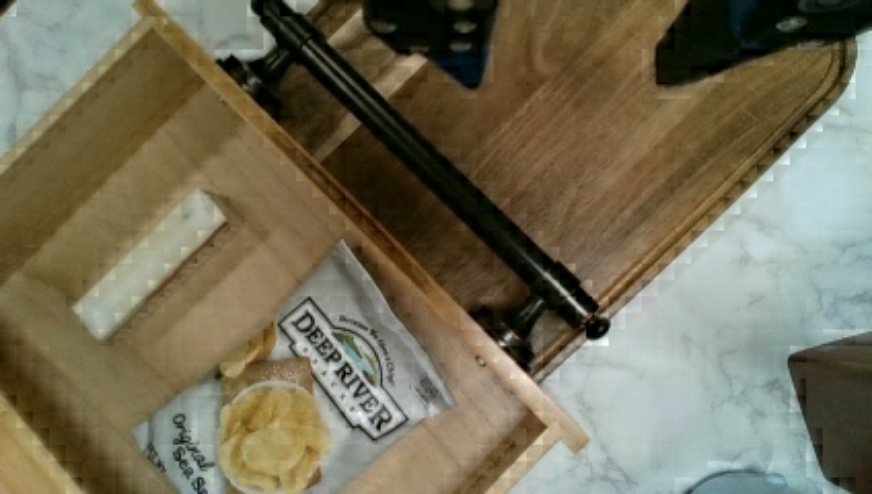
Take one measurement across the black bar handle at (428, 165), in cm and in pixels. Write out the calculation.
True span ~ 2.0 cm
Edges: (418, 177), (440, 154)
Apparent span = sqrt((440 - 418)**2 + (177 - 154)**2) = 32 px
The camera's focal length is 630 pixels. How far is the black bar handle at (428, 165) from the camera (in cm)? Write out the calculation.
Depth = focal length * true span / apparent span = 630 * 2.0 / 32 = 39.4 cm
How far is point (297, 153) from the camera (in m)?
0.373
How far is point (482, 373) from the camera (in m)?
0.422
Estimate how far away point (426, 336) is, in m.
0.426
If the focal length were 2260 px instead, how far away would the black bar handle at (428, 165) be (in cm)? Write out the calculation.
Depth = focal length * true span / apparent span = 2260 * 2.0 / 32 = 141.2 cm
